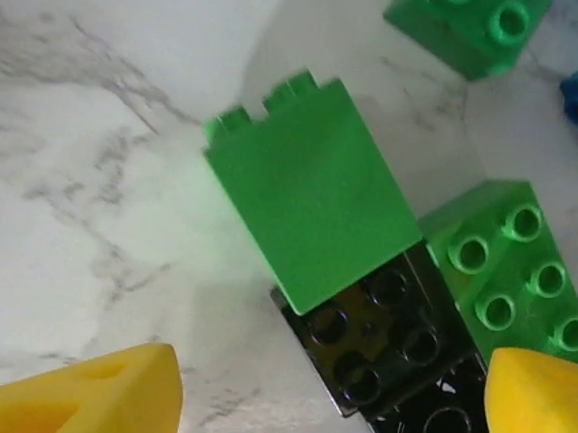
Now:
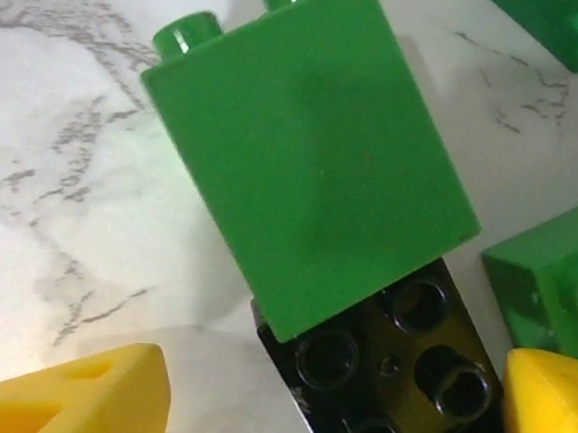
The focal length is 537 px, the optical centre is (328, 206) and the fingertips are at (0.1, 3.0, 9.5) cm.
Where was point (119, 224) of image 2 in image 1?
[147, 218]
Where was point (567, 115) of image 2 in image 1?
[468, 113]
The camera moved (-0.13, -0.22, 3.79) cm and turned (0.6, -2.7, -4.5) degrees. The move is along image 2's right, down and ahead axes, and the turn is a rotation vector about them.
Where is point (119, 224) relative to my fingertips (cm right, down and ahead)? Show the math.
Same point in image 1: (147, 218)
Lens distortion: small
Without the rotation = (147, 218) rotated by (-0.6, 2.7, 4.5) degrees = (174, 210)
Parallax in x = 174 - 119 = 55 px
Pixels from centre = 174 - 328 = -154 px
Depth = (focal length * move right - pixels from centre * move ahead) / parallax = (537 * (-0.13) - (-154) * 3.79) / 55 = (-69.81 - (-583.66)) / 55 = 513.85 / 55 = 9.3 cm
Right of the camera = (x - centre x) * depth / focal length = (119 - 328) * 9.3 / 537 = -3.6 cm
Down from the camera = (y - centre y) * depth / focal length = (224 - 206) * 9.3 / 537 = 0.3 cm
Offset = (right, down, depth) - fingertips = (-3.6, 0.3, 9.3) - (0.1, 3.0, 9.5) = (-3.7, -2.7, -0.2) cm
Is that point where the fingertips would close? no
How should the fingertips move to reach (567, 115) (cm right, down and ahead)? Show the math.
Same point in image 1: (468, 113)
Lens distortion: small
Without the rotation = (468, 113) rotated by (-0.6, 2.7, 4.5) degrees = (502, 130)
Parallax in x = 502 - 567 = -65 px
Pixels from centre = 502 - 328 = 174 px
Depth = (focal length * move right - pixels from centre * move ahead) / parallax = (537 * (-0.13) - 174 * 3.79) / (-65) = (-69.81 - 659.46) / (-65) = -729.27 / (-65) = 11.2 cm
Right of the camera = (x - centre x) * depth / focal length = (567 - 328) * 11.2 / 537 = 5.0 cm
Down from the camera = (y - centre y) * depth / focal length = (115 - 206) * 11.2 / 537 = -1.9 cm
Offset = (right, down, depth) - fingertips = (5.0, -1.9, 11.2) - (0.1, 3.0, 9.5) = (4.9, -4.9, 1.7) cm
Is that point where the fingertips would close? no
